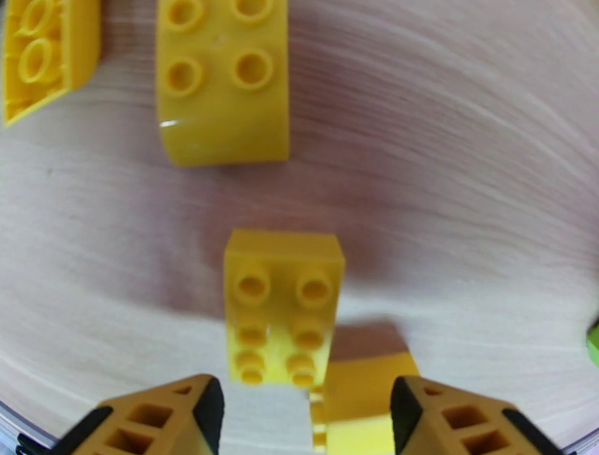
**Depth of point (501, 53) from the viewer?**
I'd estimate 8 centimeters.

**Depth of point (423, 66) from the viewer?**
I'd estimate 8 centimeters.

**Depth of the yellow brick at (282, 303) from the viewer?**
I'd estimate 9 centimeters.

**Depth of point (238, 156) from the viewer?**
I'd estimate 8 centimeters.

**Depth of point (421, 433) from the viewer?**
I'd estimate 6 centimeters.

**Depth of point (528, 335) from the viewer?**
I'd estimate 13 centimeters.

